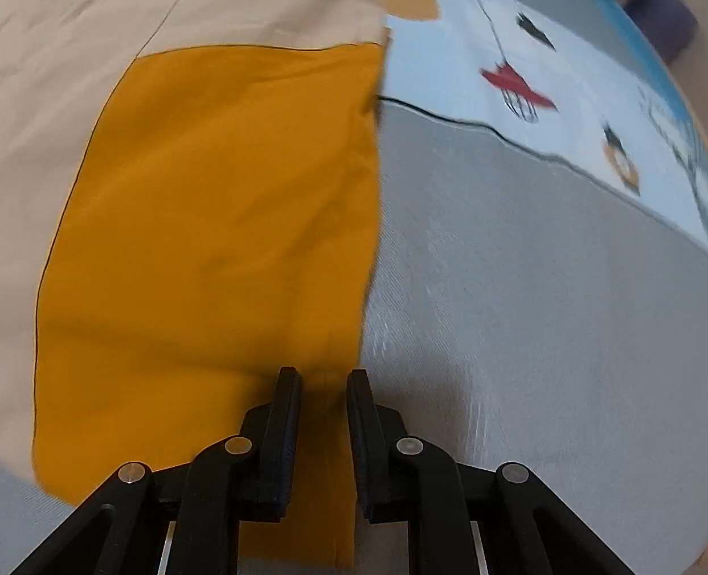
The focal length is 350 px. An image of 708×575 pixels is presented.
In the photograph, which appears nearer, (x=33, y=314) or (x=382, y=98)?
(x=33, y=314)

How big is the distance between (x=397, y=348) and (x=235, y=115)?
0.138m

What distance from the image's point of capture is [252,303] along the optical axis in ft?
0.419

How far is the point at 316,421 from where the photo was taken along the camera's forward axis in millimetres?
122

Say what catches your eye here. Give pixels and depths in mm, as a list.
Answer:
- bedcover (546, 270): 189 mm
- orange panel (227, 196): 138 mm

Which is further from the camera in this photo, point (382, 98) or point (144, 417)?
point (382, 98)

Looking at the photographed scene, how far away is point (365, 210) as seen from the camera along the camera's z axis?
0.523ft

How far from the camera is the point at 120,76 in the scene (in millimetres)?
155

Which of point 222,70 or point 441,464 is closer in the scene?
point 441,464

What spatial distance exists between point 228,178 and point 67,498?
0.533ft

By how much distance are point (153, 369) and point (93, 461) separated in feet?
0.164

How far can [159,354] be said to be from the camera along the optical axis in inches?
4.55

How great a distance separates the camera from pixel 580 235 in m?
0.206

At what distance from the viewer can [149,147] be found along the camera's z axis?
137mm

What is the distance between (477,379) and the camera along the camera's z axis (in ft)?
0.528

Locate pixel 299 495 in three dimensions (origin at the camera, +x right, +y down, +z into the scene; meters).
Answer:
(-0.019, 0.078, 0.114)

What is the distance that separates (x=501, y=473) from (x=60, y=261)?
0.180 metres

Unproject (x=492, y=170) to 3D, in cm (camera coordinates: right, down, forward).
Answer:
(8.9, -7.3, 20.1)
